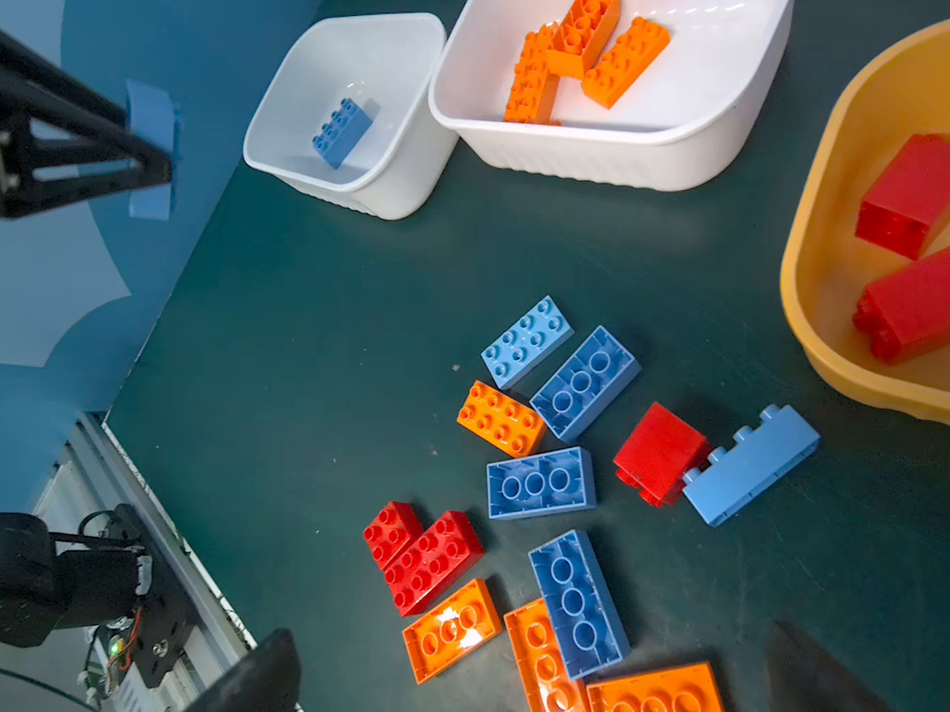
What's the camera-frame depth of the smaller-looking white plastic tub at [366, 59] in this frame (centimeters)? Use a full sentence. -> In camera coordinates, the smaller-looking white plastic tub at [366, 59] has a depth of 50.7 centimeters.
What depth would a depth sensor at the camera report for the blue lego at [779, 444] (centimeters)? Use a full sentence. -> From where the picture was taken, the blue lego at [779, 444] is about 22.6 centimeters away.
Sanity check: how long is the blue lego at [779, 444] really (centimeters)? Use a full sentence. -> A ruler laid along the blue lego at [779, 444] would read about 6.4 centimeters.
